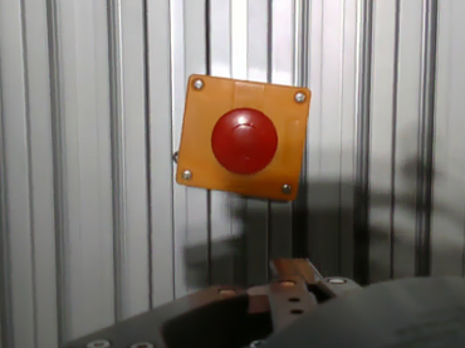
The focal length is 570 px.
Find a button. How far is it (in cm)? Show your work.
Position in the image: (245, 133)
Edges: (211, 141), (277, 141)
Apparent size = 277 - 211 = 66 px
Physical size ≈ 3.9 cm
Depth = focal length * physical size / apparent size = 570 * 3.9 / 66 = 33.7 cm
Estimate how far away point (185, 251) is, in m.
0.430
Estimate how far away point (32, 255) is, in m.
0.437
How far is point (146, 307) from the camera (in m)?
0.435
